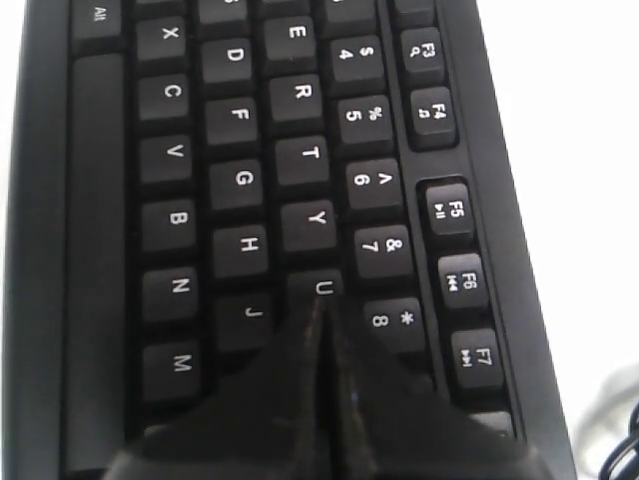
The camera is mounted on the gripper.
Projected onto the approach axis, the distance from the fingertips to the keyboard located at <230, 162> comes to 3cm.
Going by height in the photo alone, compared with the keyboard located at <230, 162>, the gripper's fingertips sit lower.
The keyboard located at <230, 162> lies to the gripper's left.
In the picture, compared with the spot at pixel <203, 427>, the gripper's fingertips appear higher.
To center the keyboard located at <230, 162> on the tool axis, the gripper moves 3cm left and 4cm up.
